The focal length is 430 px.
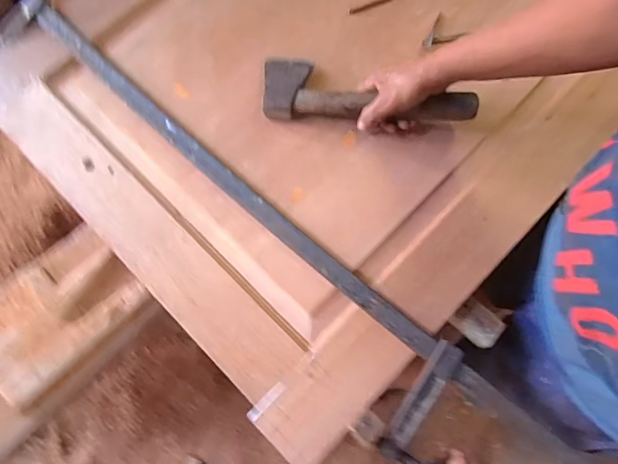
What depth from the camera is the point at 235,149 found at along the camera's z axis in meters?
0.670

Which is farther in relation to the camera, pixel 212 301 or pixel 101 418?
pixel 101 418

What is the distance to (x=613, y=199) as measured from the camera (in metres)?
0.336

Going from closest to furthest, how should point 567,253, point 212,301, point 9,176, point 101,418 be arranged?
point 567,253 < point 212,301 < point 9,176 < point 101,418

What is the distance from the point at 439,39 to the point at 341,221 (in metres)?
0.348

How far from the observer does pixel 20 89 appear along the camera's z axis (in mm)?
692

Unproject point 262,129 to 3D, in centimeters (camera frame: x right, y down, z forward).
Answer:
(-7.3, -16.0, 68.5)

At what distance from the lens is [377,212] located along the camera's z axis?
0.657 m

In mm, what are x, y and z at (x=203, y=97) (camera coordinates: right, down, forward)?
(-171, -217, 702)

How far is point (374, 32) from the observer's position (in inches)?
28.90

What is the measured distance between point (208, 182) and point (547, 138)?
1.681ft

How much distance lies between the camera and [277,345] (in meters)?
0.583

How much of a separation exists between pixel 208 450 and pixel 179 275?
0.817 meters

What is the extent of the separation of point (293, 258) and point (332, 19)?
417mm

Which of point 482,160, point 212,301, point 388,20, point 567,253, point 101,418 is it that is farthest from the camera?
point 101,418

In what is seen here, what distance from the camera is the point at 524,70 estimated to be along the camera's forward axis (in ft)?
1.710

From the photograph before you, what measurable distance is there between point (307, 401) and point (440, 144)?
420 mm

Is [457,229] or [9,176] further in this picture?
[9,176]

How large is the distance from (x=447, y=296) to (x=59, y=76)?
27.31 inches

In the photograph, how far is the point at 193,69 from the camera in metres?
0.719

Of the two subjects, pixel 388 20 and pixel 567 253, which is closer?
pixel 567 253

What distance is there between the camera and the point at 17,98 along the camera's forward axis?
68.7 centimetres

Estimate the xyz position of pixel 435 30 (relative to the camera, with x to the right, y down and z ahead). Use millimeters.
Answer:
(205, -327, 732)
